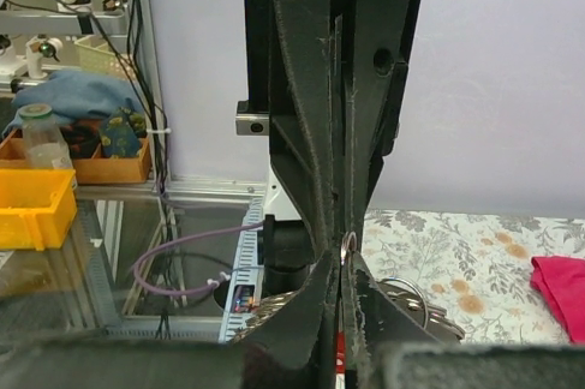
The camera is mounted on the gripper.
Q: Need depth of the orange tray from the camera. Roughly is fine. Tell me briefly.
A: Approximately 33 in.
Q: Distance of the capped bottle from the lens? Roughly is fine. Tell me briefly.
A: It's roughly 30 in from the lens.
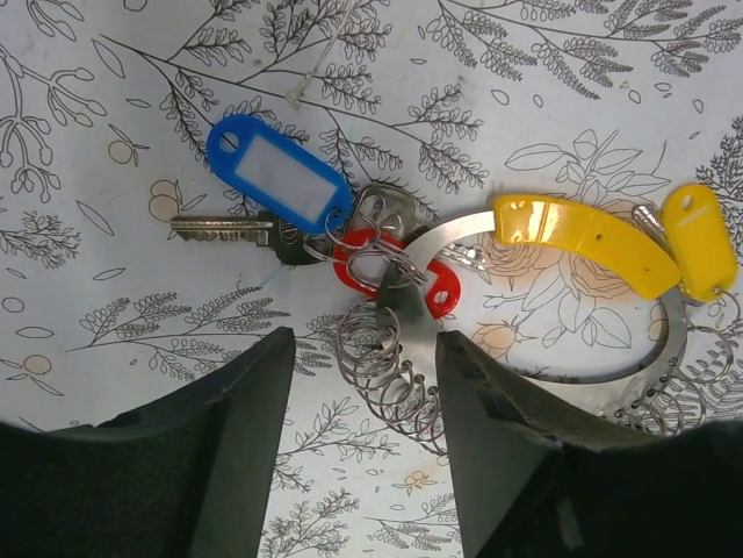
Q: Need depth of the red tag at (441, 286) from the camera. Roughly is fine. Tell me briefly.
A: Approximately 6 in.
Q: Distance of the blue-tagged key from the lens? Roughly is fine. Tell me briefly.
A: It's roughly 6 in from the lens.
